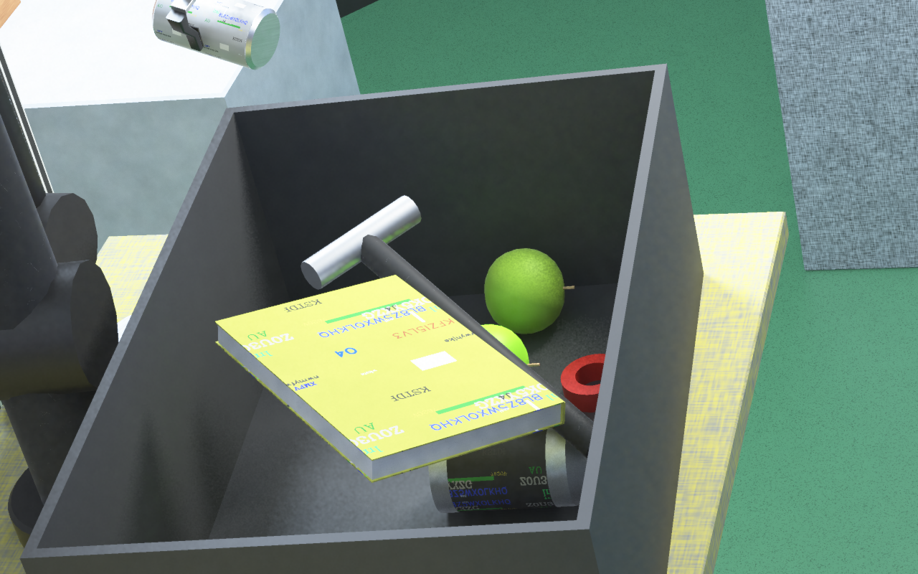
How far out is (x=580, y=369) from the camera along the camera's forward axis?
6.462 ft

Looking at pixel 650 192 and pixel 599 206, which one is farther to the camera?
pixel 599 206

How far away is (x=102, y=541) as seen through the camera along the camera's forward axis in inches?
66.93

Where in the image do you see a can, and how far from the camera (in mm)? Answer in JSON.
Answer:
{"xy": [225, 30], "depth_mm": 2371}

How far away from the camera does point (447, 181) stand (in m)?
2.061

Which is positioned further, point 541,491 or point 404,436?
point 541,491

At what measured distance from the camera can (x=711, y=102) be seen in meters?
4.002

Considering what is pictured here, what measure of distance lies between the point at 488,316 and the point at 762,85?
2.020 meters

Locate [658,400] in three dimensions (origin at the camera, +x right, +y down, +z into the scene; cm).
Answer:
(15.6, 8.9, 179.0)

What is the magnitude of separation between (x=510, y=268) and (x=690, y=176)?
1.837 metres

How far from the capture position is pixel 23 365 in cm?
182.4

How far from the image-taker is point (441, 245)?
6.900 feet

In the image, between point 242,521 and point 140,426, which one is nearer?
point 140,426

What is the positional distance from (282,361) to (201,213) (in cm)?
25.3

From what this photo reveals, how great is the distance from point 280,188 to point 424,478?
13.10 inches

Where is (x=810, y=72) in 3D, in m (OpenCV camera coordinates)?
(0.507, -0.309, 3.318)

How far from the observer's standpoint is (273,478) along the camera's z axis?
196.1 cm

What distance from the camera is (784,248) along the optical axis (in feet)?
6.997
